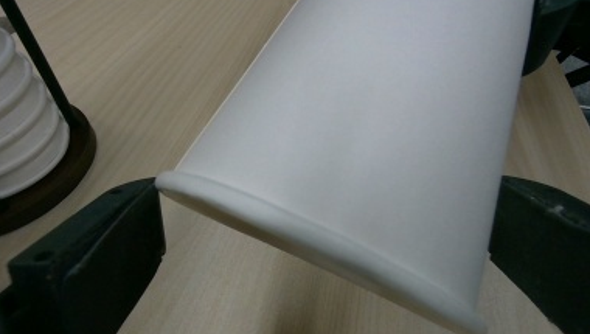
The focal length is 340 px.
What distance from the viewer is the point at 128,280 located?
7.1 cm

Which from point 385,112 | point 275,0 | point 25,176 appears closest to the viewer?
point 385,112

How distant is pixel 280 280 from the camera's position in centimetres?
16.2

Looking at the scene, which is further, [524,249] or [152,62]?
[152,62]

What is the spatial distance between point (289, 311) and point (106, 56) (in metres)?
0.262

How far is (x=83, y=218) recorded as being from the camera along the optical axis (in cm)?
6.5

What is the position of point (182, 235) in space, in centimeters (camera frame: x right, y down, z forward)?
(-5.9, 3.6, 17.8)

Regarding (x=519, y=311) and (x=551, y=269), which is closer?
(x=551, y=269)

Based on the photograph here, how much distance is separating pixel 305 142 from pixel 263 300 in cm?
11.5

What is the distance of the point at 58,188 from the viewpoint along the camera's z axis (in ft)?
0.607

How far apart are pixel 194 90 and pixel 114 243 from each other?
209 mm

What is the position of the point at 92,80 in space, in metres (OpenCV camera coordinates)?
(-0.160, -0.069, 0.265)

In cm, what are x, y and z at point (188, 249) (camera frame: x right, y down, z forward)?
(-5.4, 4.2, 17.2)

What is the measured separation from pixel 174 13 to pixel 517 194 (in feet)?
1.153

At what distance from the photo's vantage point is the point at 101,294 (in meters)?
0.063

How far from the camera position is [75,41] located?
30.3 centimetres

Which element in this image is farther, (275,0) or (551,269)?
(275,0)

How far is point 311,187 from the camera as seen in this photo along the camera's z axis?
6.0 centimetres

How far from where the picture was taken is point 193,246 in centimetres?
17.3

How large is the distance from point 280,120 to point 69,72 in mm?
280

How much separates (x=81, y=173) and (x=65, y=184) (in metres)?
0.011

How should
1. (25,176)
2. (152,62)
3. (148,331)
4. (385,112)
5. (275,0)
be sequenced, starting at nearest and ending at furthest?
1. (385,112)
2. (148,331)
3. (25,176)
4. (152,62)
5. (275,0)

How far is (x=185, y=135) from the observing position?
8.88 inches
